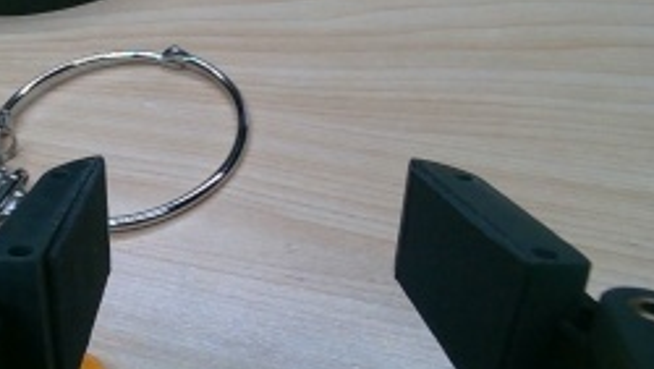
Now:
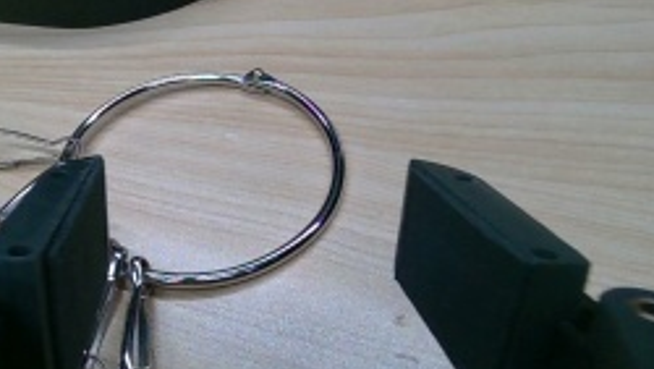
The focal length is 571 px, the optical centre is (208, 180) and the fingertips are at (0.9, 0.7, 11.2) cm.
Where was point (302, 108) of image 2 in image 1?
[214, 80]
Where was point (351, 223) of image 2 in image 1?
[252, 172]
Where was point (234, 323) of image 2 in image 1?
[145, 258]
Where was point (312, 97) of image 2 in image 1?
[223, 70]
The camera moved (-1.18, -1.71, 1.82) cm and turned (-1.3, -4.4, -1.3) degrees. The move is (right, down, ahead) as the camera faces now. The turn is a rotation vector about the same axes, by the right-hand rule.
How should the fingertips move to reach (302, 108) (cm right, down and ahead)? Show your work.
In image 1: (214, 80)
Lens distortion: small
Without the rotation = (214, 80) rotated by (1.3, 4.4, 1.3) degrees = (261, 67)
Shift in x = 261 − 302 = -41 px
Pixels from centre = 261 − 208 = 53 px
Depth = (focal length × move right − pixels from centre × move ahead) / shift = (571 × (-1.18) − 53 × 1.82) / (-41) = (-673.78 − 96.46) / (-41) = -770.24 / (-41) = 18.8 cm
Right of the camera = (x − centre x) × depth / focal length = (302 − 208) × 18.8 / 571 = 3.1 cm
Down from the camera = (y − centre y) × depth / focal length = (108 − 180) × 18.8 / 571 = -2.4 cm
From the fingertips = (right, down, depth) − fingertips = (3.1, -2.4, 18.8) − (0.9, 0.7, 11.2) = (2.2, -3.1, 7.6) cm
Is that point where the fingertips would close? no
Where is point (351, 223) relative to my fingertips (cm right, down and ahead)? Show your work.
In image 1: (252, 172)
Lens distortion: small
Without the rotation = (252, 172) rotated by (1.3, 4.4, 1.3) degrees = (297, 160)
Shift in y = 160 − 223 = -63 px
Pixels from centre = 160 − 180 = -20 px
Depth = (focal length × move down − pixels from centre × move ahead) / shift = (571 × (-1.71) − (-20) × 1.82) / (-63) = (-976.41 − (-36.4)) / (-63) = -940.01 / (-63) = 14.9 cm
Right of the camera = (x − centre x) × depth / focal length = (351 − 208) × 14.9 / 571 = 3.7 cm
Down from the camera = (y − centre y) × depth / focal length = (223 − 180) × 14.9 / 571 = 1.1 cm
From the fingertips = (right, down, depth) − fingertips = (3.7, 1.1, 14.9) − (0.9, 0.7, 11.2) = (2.8, 0.4, 3.7) cm
Is that point where the fingertips would close? no
